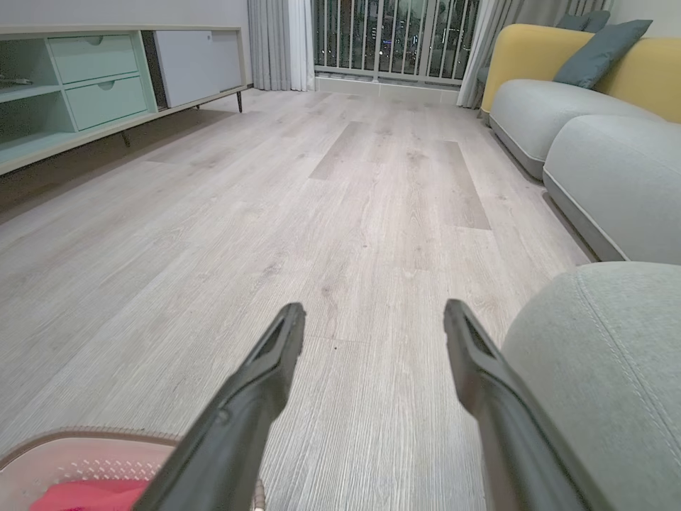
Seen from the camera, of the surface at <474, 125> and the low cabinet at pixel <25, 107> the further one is the surface at <474, 125>.
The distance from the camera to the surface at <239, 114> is 9 ft.
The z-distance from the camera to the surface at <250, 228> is 4 ft.
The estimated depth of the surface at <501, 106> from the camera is 7 ft.
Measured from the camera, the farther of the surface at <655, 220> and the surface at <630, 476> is the surface at <655, 220>.
